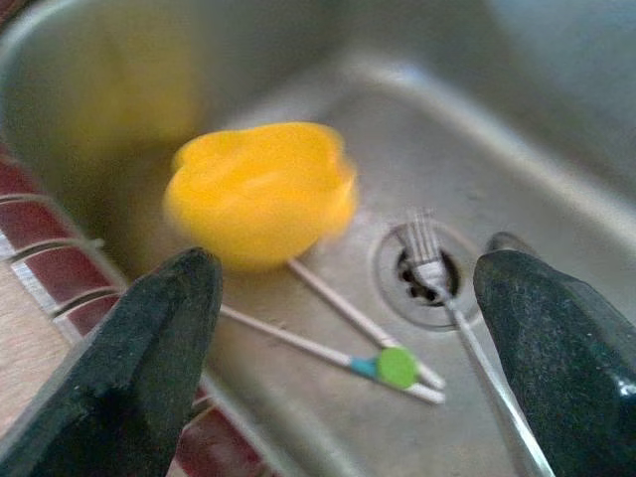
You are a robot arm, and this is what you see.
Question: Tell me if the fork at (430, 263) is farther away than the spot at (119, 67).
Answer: yep

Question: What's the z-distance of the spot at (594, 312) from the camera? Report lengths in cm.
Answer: approx. 6.7cm

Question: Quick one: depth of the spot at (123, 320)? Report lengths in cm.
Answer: approx. 6.6cm

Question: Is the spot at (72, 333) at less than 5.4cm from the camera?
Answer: nope

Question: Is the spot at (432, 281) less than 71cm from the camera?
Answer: yep

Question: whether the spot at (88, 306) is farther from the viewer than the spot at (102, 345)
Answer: yep

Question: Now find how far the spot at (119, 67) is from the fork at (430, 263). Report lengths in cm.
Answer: approx. 23.6cm

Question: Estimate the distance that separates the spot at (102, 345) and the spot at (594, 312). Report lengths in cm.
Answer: approx. 8.0cm

